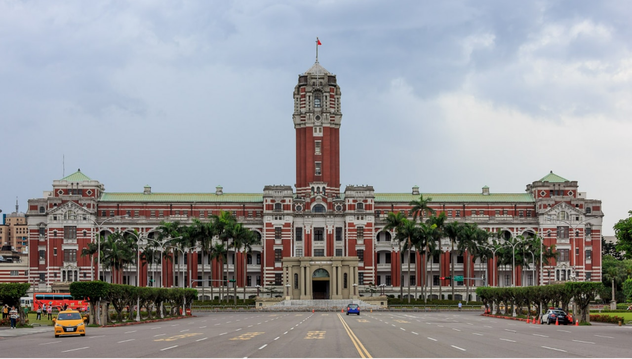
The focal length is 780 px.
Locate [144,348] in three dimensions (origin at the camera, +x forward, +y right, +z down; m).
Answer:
(37.69, -8.27, 8.15)

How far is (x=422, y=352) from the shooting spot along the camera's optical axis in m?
34.2

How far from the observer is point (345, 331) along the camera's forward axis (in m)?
53.1

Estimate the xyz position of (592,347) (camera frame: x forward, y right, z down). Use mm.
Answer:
(37156, 13157, 8016)

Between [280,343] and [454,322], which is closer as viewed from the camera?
[280,343]

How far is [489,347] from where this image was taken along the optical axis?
3694 centimetres

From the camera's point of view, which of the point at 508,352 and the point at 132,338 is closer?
the point at 508,352

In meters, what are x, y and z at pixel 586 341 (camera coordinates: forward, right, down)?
(42.88, 14.83, 8.87)

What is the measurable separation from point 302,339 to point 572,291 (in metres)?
34.2

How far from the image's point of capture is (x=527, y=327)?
6297cm

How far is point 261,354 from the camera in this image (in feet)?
110

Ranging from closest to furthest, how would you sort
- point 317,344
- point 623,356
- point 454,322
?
1. point 623,356
2. point 317,344
3. point 454,322

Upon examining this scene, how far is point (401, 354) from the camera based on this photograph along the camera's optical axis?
33.2m

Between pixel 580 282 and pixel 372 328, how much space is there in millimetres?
21786

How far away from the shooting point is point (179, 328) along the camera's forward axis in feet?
205

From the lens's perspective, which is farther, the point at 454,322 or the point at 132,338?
the point at 454,322

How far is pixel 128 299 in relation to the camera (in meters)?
75.1

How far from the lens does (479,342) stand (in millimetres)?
40906

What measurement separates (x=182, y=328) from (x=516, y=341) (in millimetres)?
29629

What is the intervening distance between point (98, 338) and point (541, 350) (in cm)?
2649

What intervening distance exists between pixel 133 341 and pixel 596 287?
137ft

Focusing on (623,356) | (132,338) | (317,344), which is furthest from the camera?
(132,338)

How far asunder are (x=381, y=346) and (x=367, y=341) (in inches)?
139
